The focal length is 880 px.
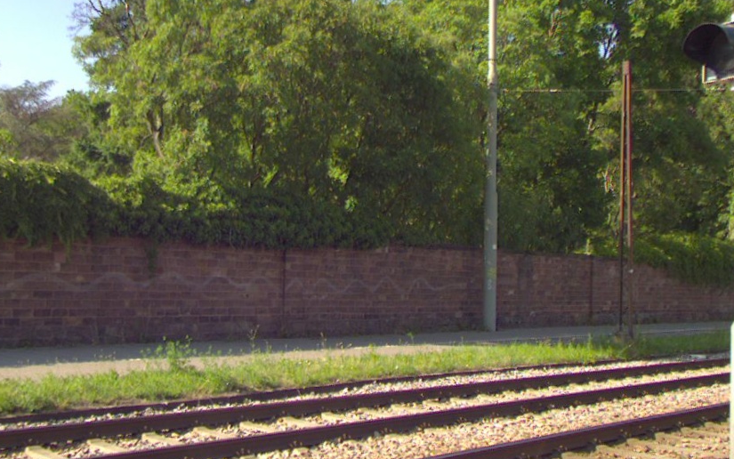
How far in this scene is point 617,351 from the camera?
19.6 m

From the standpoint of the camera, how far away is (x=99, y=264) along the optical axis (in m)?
16.3

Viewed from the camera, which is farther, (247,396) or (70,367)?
(70,367)

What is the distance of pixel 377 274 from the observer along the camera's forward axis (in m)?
22.9

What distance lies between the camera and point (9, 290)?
14897mm

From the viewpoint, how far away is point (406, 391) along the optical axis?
1174cm

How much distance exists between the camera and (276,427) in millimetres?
9419

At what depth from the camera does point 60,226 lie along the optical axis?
15.2 meters

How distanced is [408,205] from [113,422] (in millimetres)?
17441

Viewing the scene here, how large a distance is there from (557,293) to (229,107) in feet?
50.3

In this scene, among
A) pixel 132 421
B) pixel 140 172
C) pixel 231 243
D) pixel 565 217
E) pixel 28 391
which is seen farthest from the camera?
pixel 565 217

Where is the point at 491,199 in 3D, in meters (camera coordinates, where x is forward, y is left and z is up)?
(26.00, -3.41, 0.77)

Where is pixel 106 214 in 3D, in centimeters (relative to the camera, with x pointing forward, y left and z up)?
(1599, 485, 29)

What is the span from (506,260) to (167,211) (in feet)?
43.4

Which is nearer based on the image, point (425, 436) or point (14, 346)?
point (425, 436)

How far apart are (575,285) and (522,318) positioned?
347 cm

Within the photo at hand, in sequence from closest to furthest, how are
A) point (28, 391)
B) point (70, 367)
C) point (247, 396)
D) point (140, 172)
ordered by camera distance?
point (28, 391)
point (247, 396)
point (70, 367)
point (140, 172)

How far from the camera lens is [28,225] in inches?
579

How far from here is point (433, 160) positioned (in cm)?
2339

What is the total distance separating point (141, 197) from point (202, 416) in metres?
8.35

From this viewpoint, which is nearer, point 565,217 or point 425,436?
point 425,436

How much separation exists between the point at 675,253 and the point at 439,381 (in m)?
25.2

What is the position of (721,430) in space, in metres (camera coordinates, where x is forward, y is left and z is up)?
(10.44, -3.85, -2.15)
